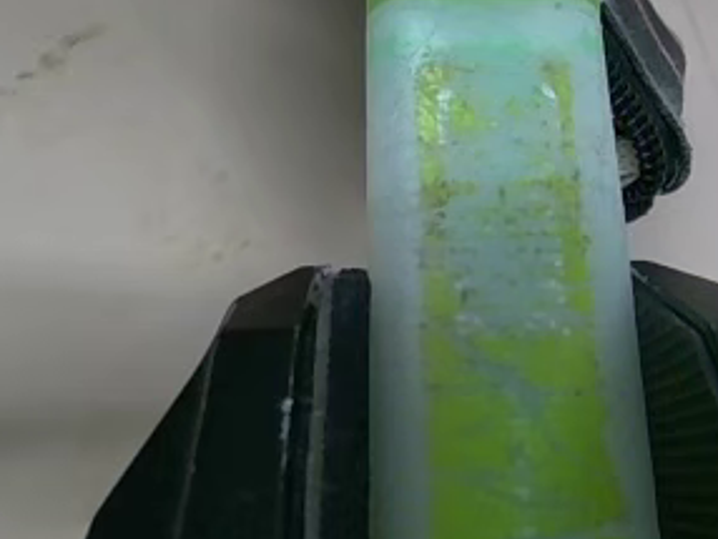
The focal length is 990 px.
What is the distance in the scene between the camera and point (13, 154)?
150mm

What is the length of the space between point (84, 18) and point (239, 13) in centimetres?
3.0

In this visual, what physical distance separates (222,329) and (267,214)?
92 mm

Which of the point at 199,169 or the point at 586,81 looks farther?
the point at 199,169

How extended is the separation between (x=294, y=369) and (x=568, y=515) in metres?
0.025

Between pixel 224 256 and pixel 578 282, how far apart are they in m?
0.088

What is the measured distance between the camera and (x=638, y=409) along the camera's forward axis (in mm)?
84

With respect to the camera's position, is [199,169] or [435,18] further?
[199,169]

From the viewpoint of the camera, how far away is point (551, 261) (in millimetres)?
86

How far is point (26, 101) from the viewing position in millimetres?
154

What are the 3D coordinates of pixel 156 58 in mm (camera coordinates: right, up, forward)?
(-35, 36, 169)

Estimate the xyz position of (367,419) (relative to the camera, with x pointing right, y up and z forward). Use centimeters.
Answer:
(0.1, -1.1, 7.7)

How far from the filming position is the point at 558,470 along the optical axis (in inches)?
3.17

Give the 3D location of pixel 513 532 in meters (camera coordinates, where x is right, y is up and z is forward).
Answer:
(0.012, -0.021, 0.079)

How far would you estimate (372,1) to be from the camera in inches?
3.91

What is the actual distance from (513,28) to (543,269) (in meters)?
0.024

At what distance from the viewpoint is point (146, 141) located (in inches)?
6.41

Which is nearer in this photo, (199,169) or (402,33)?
(402,33)

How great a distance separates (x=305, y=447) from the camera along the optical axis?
69mm

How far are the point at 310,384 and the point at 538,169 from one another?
0.030 m

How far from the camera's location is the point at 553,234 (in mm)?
87
